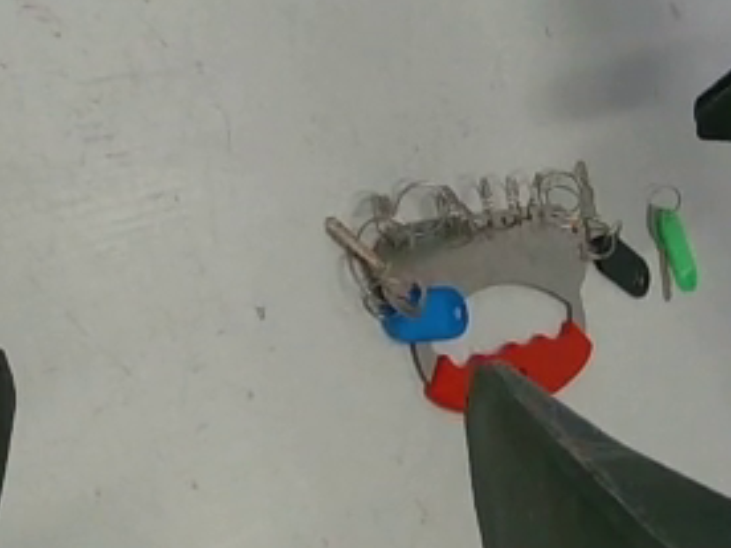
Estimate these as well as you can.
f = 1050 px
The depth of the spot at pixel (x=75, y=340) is 12.8 inches.
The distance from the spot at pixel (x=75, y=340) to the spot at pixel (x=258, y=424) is 3.1 inches.
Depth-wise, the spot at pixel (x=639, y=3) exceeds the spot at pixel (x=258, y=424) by 10.0 inches.
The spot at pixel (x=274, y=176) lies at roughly 15.7 inches from the camera.
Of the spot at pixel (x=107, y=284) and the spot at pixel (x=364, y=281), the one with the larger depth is the spot at pixel (x=364, y=281).
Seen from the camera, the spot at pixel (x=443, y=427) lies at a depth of 17.3 inches.
